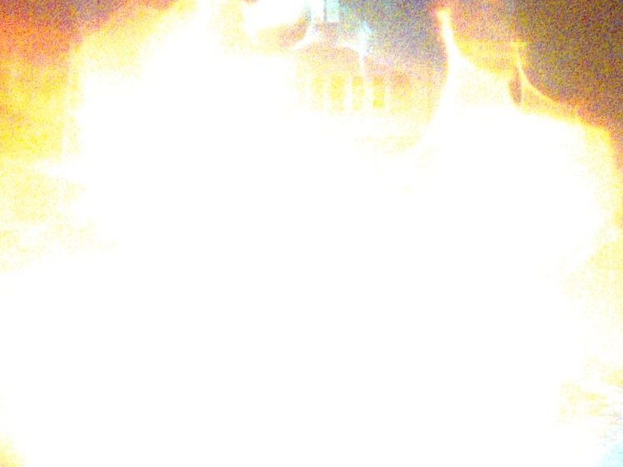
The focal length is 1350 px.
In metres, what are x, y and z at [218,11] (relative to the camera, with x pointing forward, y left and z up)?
(49.87, 3.48, 7.88)

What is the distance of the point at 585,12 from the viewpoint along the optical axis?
41.4ft

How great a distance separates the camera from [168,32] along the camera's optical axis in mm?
49975

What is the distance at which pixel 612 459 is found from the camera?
26.9 feet

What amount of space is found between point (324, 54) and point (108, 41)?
26.8ft

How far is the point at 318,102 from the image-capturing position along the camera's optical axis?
1948 inches

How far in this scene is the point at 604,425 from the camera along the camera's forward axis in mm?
9519

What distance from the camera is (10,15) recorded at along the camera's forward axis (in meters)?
72.9

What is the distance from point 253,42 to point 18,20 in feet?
90.7

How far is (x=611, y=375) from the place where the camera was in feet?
41.4

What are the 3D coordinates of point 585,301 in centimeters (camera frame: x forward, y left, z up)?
(1365, -274, -65)

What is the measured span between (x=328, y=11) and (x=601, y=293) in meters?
37.4

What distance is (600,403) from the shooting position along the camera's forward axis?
10641 mm

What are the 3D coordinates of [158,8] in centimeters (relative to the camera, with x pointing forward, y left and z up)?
(5010, 574, 801)

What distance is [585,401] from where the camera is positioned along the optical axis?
10876 millimetres
